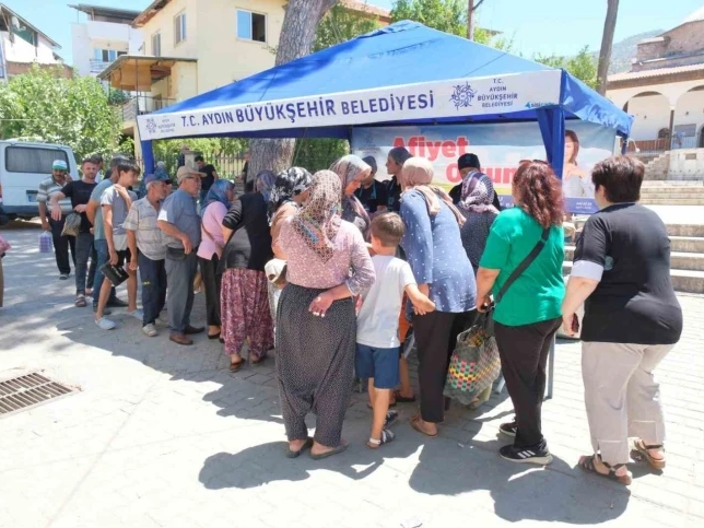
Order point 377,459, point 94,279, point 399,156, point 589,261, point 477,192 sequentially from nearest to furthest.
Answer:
point 589,261 < point 377,459 < point 477,192 < point 399,156 < point 94,279

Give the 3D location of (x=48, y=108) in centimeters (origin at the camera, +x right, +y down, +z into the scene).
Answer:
(-1191, -609, 2039)

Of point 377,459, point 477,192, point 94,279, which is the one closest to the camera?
point 377,459

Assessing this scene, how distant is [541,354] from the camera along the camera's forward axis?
3.02 m

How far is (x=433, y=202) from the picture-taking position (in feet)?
10.9

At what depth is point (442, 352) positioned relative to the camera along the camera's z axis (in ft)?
11.0

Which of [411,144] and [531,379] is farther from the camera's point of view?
[411,144]

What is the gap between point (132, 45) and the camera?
35764 millimetres

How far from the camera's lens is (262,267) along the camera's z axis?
445cm

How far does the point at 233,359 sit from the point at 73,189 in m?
3.52

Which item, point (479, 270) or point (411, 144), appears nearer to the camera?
point (479, 270)

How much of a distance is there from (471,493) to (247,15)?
22848mm

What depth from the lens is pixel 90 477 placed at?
2.95 meters

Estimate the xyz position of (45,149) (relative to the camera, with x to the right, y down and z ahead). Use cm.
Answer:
(-756, -283, 1280)

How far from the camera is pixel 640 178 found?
9.15 ft

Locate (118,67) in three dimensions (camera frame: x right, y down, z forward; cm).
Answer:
(-912, -769, 2037)

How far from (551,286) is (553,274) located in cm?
7

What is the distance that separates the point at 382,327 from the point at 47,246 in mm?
6588

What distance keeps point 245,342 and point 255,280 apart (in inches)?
36.6

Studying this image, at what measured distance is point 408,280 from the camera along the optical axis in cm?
311

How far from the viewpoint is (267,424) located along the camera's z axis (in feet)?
11.8

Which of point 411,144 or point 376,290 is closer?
point 376,290

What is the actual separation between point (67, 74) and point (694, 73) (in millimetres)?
36621
